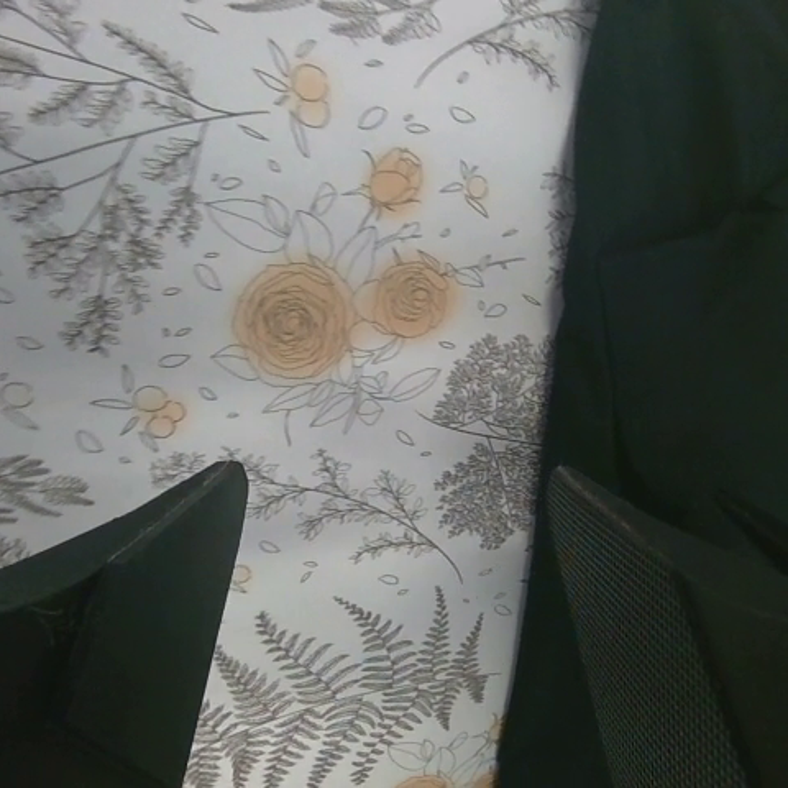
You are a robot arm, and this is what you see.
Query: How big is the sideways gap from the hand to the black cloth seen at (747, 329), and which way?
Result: Looks like 15.0 cm right.
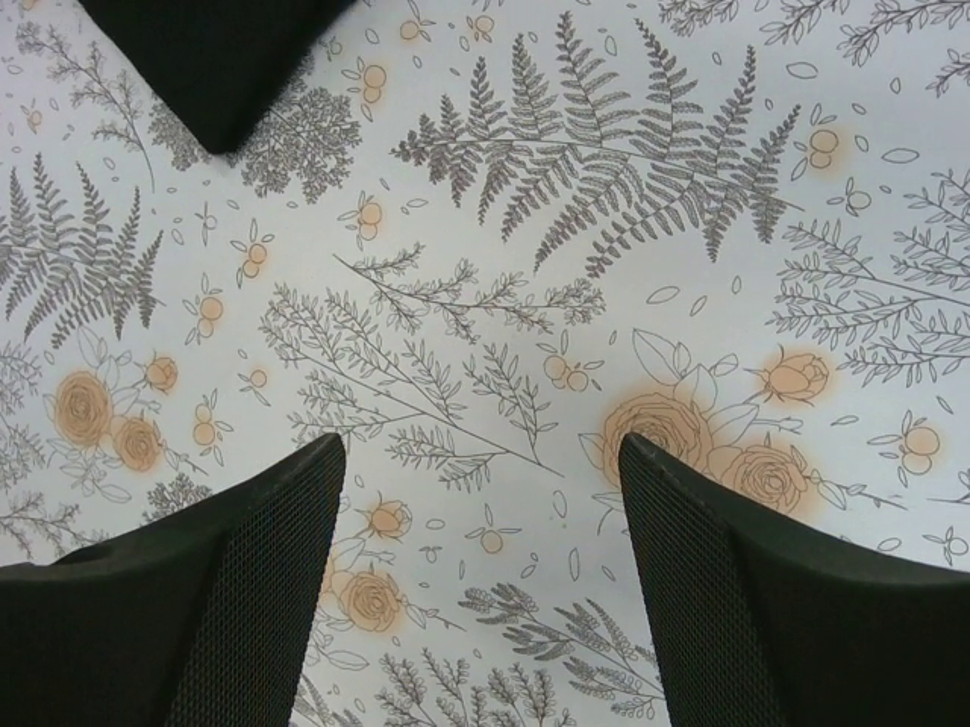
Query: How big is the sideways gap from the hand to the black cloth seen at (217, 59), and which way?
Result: Looks like 12.4 cm left.
